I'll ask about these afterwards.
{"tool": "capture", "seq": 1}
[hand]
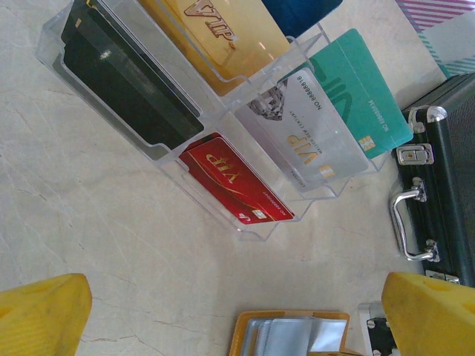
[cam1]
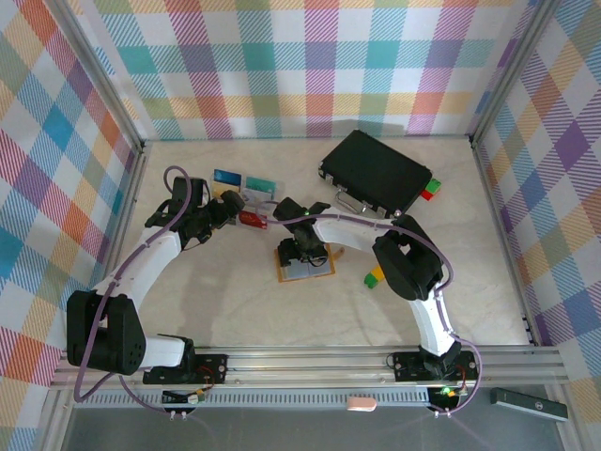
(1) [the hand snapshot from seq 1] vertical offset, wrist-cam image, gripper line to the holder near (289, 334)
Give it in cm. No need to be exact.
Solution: 18 cm down
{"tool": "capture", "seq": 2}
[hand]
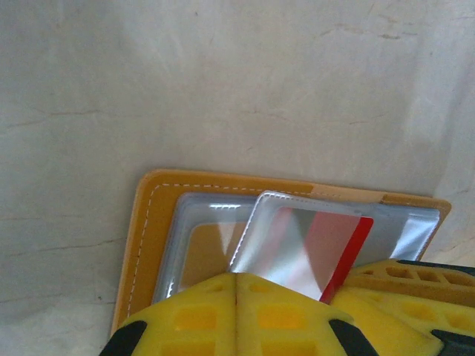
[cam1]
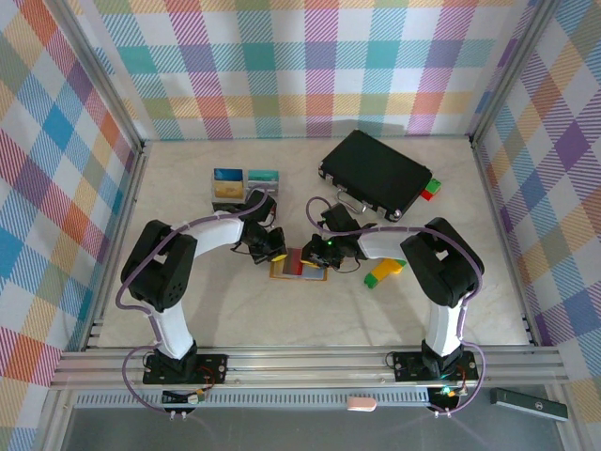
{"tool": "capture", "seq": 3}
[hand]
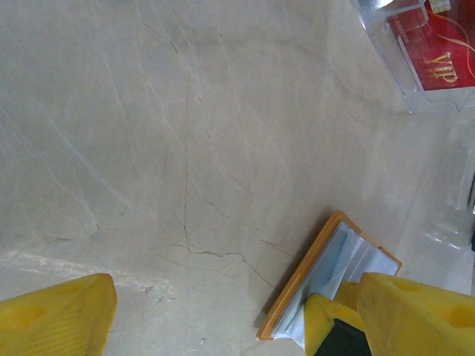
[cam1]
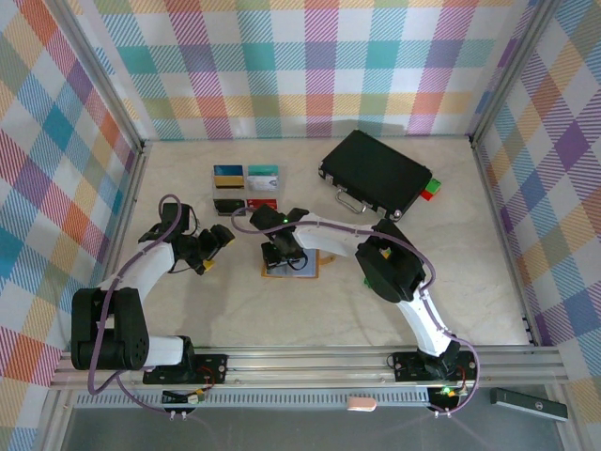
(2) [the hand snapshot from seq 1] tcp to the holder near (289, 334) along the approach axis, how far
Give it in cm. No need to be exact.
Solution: 12 cm
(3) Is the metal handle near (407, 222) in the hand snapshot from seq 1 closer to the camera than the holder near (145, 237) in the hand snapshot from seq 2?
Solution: no
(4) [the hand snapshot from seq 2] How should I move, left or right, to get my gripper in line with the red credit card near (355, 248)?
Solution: right
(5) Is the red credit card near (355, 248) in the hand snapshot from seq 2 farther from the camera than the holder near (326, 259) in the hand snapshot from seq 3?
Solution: no
